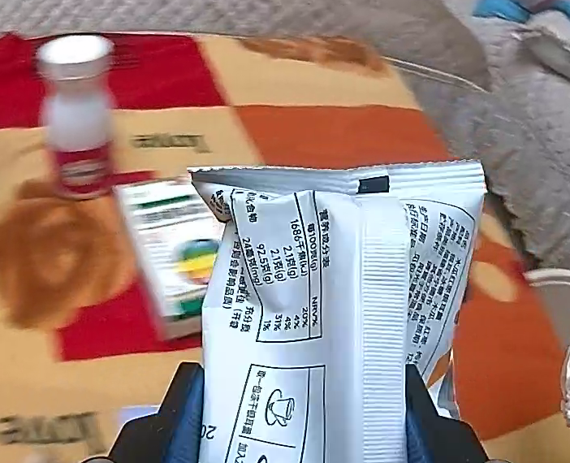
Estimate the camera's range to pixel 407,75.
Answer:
1.124 m
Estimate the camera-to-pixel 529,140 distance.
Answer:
1.050 m
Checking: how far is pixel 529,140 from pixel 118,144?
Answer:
0.979 m
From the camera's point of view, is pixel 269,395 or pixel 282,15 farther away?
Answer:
pixel 282,15
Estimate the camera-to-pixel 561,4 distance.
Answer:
0.983 m
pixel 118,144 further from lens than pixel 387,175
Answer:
yes
